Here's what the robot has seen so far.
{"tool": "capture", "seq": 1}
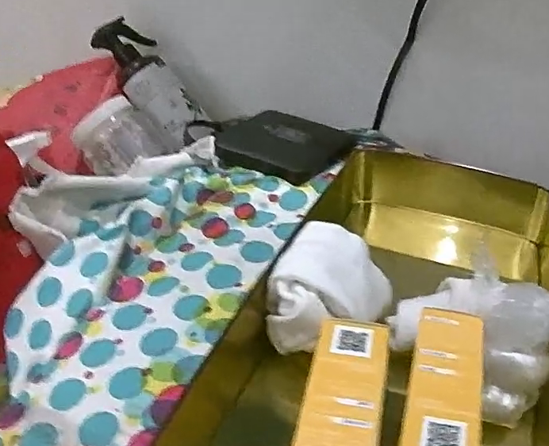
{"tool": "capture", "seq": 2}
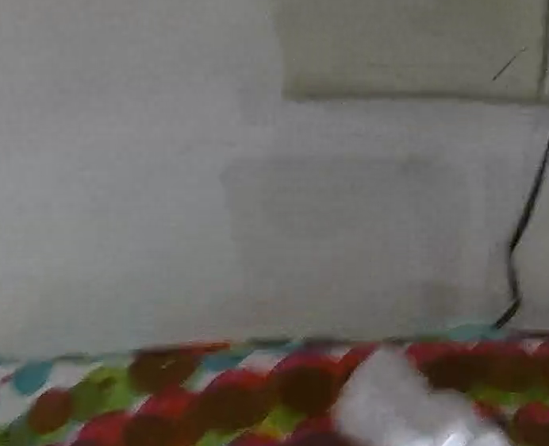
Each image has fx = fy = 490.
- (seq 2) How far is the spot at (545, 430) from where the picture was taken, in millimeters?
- 164 mm.
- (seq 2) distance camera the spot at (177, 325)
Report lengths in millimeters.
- 217 mm.
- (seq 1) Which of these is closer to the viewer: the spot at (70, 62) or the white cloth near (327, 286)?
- The white cloth near (327, 286).
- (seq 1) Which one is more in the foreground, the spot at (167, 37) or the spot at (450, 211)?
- The spot at (450, 211).
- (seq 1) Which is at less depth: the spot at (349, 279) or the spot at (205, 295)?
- The spot at (349, 279).
